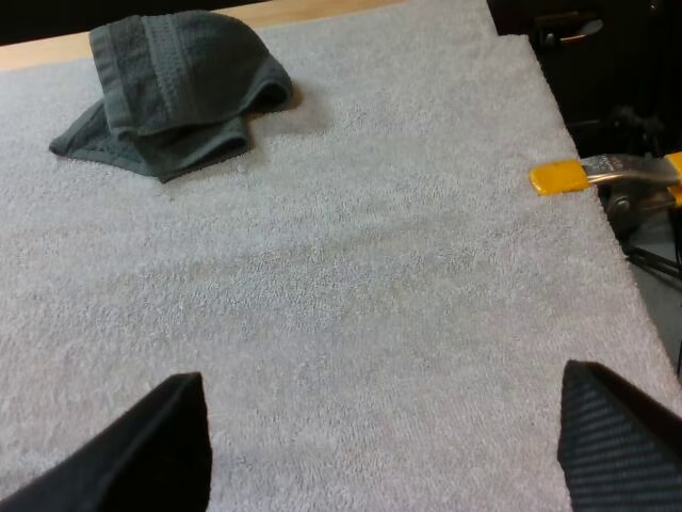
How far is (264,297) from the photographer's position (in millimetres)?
386

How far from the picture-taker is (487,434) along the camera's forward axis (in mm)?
341

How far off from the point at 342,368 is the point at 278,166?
17.3 centimetres

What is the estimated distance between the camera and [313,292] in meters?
0.38

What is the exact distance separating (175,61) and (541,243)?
29.8 cm

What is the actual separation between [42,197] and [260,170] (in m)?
0.16

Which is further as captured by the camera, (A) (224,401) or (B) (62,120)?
(B) (62,120)

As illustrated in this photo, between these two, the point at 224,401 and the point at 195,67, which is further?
the point at 195,67

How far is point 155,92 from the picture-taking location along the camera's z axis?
48.0cm

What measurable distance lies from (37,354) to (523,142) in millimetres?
333

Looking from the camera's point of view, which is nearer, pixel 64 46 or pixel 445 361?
pixel 445 361

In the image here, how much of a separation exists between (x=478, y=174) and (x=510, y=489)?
7.90 inches

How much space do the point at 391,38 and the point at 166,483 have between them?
0.51 meters

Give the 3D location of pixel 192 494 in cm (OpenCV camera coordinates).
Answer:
(-2.3, 3.4, 9.8)

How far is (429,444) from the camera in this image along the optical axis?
0.34 metres

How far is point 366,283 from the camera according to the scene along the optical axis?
384mm

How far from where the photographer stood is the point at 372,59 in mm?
528

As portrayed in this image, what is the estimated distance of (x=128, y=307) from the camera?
395 mm

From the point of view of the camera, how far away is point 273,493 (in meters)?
0.33

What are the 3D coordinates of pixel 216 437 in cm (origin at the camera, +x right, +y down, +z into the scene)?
(-6.9, 9.0, 34.3)

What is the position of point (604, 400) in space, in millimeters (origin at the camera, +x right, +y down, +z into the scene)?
(38, 20, 97)
